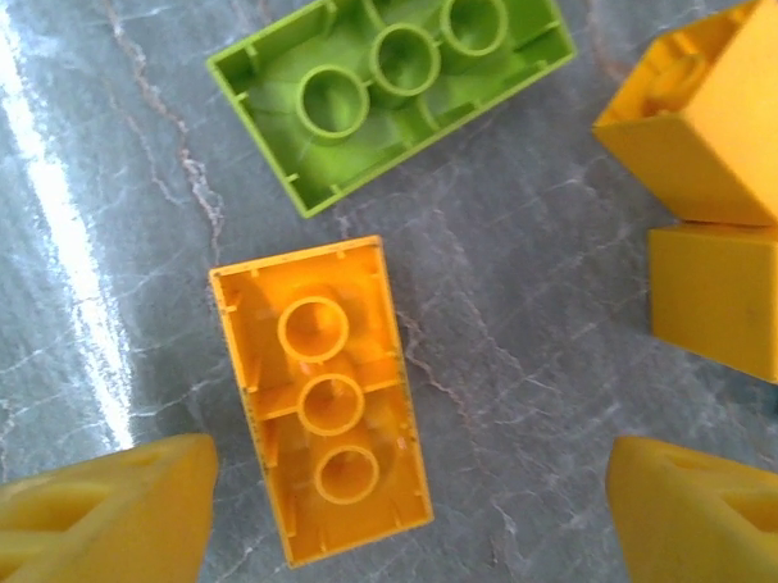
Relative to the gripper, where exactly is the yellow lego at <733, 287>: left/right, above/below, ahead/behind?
The hand-frame displacement from the fingertips to the yellow lego at <733, 287> is 7.3 cm right, 1.9 cm up and 3.2 cm forward.
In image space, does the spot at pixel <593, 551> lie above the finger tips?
No.
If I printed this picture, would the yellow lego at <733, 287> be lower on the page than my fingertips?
No.
